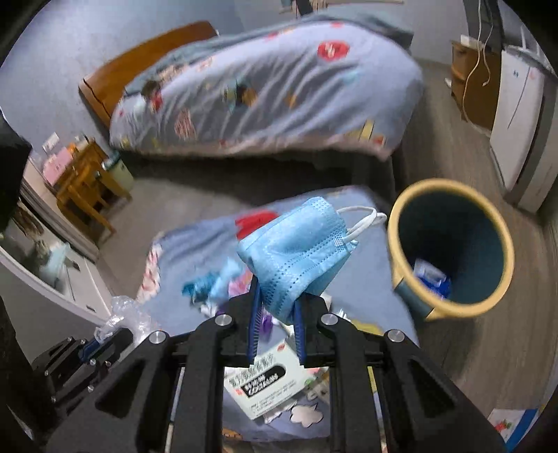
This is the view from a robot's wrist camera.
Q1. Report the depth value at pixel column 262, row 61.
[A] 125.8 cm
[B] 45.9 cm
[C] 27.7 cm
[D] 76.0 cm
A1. [B] 45.9 cm

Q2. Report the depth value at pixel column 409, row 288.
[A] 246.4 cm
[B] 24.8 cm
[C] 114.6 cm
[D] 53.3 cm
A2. [B] 24.8 cm

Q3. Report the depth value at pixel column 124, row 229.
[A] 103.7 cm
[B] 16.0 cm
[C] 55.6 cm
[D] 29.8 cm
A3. [A] 103.7 cm

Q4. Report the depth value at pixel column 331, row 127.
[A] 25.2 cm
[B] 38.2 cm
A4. [B] 38.2 cm

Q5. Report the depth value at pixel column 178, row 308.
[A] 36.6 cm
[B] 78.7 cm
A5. [A] 36.6 cm

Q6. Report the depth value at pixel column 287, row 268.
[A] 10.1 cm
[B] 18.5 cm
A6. [A] 10.1 cm

